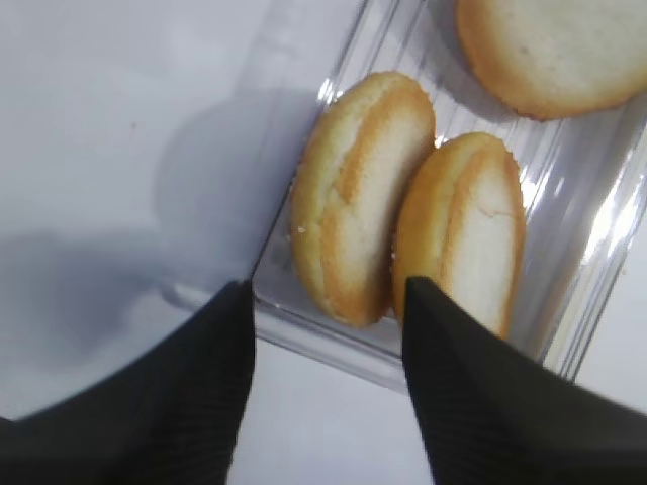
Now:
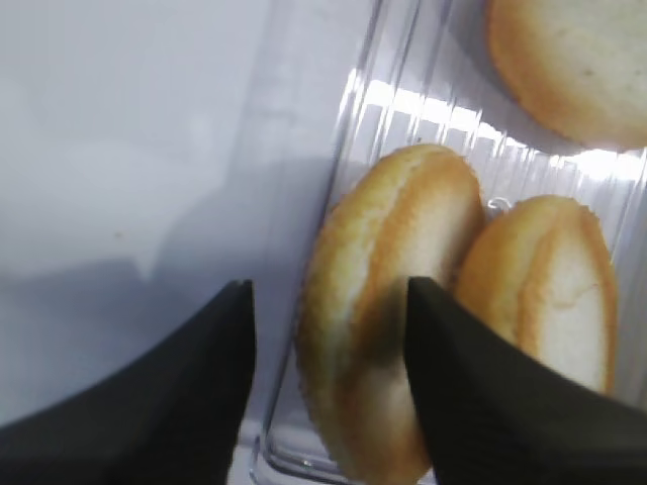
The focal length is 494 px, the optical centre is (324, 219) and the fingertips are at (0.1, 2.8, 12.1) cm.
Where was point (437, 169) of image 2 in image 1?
[408, 90]
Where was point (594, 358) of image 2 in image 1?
[502, 271]
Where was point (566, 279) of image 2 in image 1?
[489, 196]
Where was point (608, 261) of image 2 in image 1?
[521, 203]
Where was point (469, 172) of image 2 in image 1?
[430, 108]
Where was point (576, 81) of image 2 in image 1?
[515, 56]
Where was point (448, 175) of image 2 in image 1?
[415, 100]
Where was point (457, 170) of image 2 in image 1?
[421, 101]
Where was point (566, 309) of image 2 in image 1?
[486, 216]
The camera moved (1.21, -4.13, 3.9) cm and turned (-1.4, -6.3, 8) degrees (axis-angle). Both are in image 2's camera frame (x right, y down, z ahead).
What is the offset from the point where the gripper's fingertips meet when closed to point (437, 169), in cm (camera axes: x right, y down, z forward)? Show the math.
In image 1: (408, 90)
Lens distortion: small
With the camera's turn undone = (408, 90) rotated by (1.4, 6.3, -8) degrees = (445, 59)
Disparity in y = 59 − 169 = -110 px
Pixels from centre = 59 − 219 = -160 px
Depth = (focal length × move down − pixels from centre × move ahead) / disparity = (494 × (-4.13) − (-160) × 3.9) / (-110) = (-2040.22 − (-624)) / (-110) = -1416.22 / (-110) = 12.9 cm
Right of the camera = (x − centre x) × depth / focal length = (437 − 324) × 12.9 / 494 = 3.0 cm
Down from the camera = (y − centre y) × depth / focal length = (169 − 219) × 12.9 / 494 = -1.3 cm
From the fingertips = (right, down, depth) − fingertips = (3.0, -1.3, 12.9) − (0.1, 2.8, 12.1) = (2.9, -4.1, 0.8) cm
Between the fingers? no
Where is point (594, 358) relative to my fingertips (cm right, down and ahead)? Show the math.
In image 1: (502, 271)
Lens distortion: small
With the camera's turn undone = (502, 271) rotated by (1.4, 6.3, -8) degrees = (571, 231)
Disparity in y = 231 − 358 = -127 px
Pixels from centre = 231 − 219 = 12 px
Depth = (focal length × move down − pixels from centre × move ahead) / disparity = (494 × (-4.13) − 12 × 3.9) / (-127) = (-2040.22 − 46.8) / (-127) = -2087.02 / (-127) = 16.4 cm
Right of the camera = (x − centre x) × depth / focal length = (594 − 324) × 16.4 / 494 = 9.0 cm
Down from the camera = (y − centre y) × depth / focal length = (358 − 219) × 16.4 / 494 = 4.6 cm
From the fingertips = (right, down, depth) − fingertips = (9.0, 4.6, 16.4) − (0.1, 2.8, 12.1) = (8.9, 1.8, 4.3) cm
Between the fingers? no
